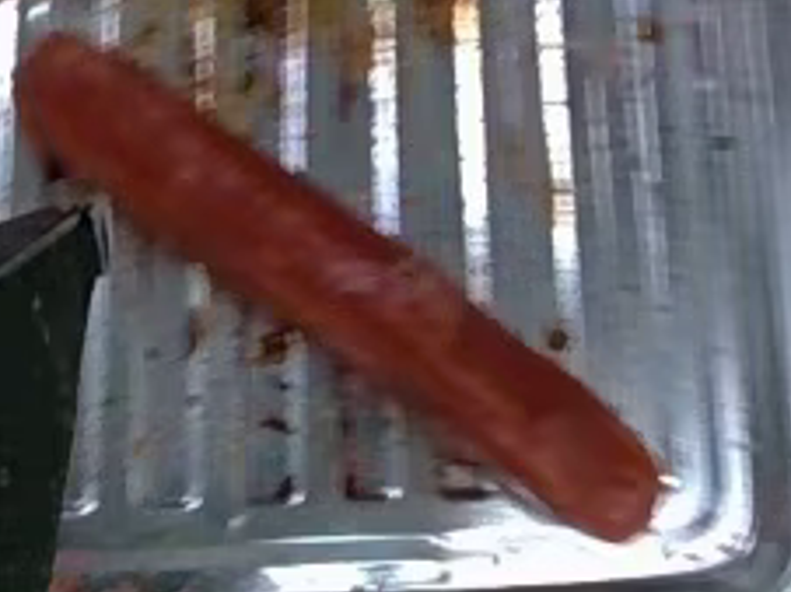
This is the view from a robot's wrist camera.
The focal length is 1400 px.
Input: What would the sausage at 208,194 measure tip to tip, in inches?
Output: 3.7 inches
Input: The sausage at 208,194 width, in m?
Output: 0.015 metres
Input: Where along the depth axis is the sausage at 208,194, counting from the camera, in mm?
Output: 166 millimetres
